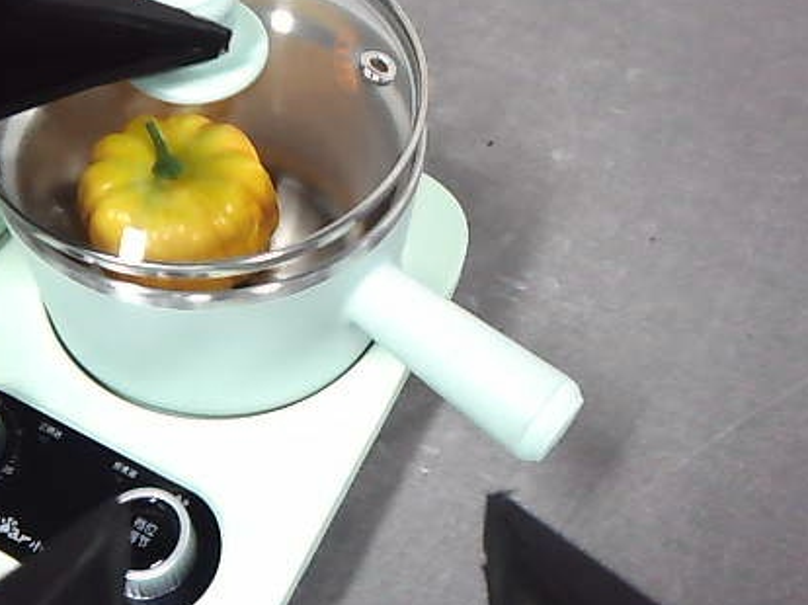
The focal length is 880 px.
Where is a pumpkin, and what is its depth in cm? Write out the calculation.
Position in the image: (180, 192)
Edges: (79, 188), (274, 188)
Size in the image = 274 − 79 = 195 px
True size ≈ 7.8 cm
Depth = focal length × true size ÷ size in the image = 880 × 7.8 ÷ 195 = 35.2 cm
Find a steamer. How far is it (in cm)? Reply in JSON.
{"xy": [231, 348], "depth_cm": 30.2}
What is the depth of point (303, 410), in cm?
35.0
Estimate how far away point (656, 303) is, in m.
0.448
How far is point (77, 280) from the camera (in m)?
0.282
